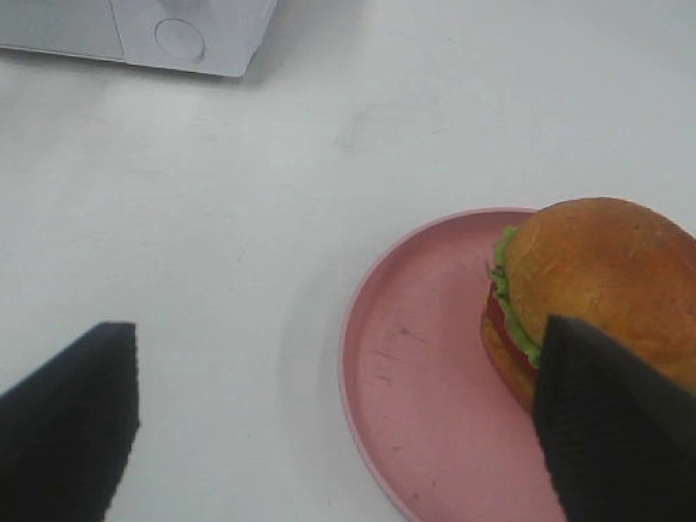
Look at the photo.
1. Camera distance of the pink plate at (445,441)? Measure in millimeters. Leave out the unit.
364
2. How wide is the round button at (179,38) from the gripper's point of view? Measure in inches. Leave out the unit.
1.4
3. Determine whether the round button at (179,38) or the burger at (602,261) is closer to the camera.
burger
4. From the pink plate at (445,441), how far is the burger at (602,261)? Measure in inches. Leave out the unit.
4.9
